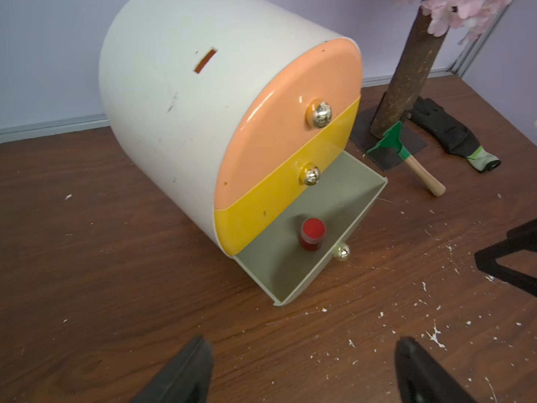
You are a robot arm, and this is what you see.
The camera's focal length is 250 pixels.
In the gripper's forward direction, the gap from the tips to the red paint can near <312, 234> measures 22 centimeters.
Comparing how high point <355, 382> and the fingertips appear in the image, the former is lower.
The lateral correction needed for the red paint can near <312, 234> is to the right.
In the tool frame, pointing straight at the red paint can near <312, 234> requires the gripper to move down.
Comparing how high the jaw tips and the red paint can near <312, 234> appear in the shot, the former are lower.
